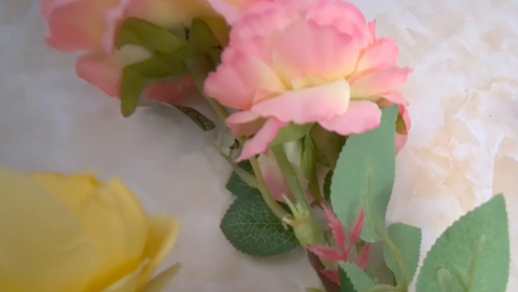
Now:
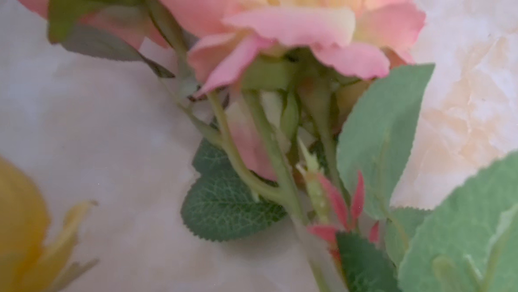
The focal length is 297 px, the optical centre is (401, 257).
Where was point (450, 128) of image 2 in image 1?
[436, 163]
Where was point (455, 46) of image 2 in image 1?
[439, 97]
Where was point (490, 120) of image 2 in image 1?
[466, 159]
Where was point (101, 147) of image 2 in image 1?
[135, 160]
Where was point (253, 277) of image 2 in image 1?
[279, 279]
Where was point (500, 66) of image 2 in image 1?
[473, 116]
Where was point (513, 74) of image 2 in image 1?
[483, 124]
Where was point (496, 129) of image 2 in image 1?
[471, 166]
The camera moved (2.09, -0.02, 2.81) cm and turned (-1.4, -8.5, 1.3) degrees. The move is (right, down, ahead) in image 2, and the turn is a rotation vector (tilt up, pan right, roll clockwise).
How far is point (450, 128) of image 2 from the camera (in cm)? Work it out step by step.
In image 1: (436, 163)
Lens distortion: small, but non-square pixels can throw off triangulation
Depth by eye ≈ 13.2 cm
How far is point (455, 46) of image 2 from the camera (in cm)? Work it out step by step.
In image 1: (439, 97)
Lens distortion: small, but non-square pixels can throw off triangulation
Depth by eye ≈ 14.2 cm
